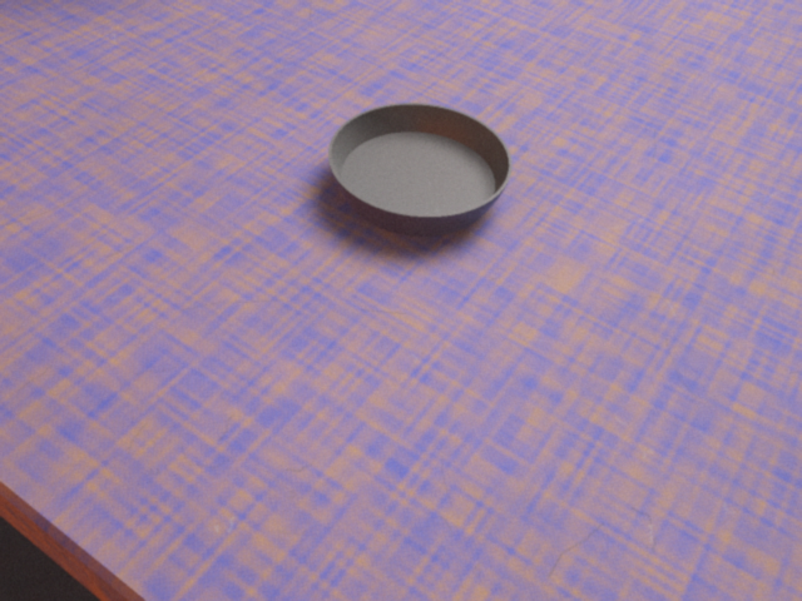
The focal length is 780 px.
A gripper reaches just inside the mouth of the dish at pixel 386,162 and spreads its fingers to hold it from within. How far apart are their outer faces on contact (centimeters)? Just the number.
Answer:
6.2
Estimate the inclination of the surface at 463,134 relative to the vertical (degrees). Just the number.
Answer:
23
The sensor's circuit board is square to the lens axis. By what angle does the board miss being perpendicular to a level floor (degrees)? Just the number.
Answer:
48
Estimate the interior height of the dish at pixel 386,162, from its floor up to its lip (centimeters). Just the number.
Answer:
1.0
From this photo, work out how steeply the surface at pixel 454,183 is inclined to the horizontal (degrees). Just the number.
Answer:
0
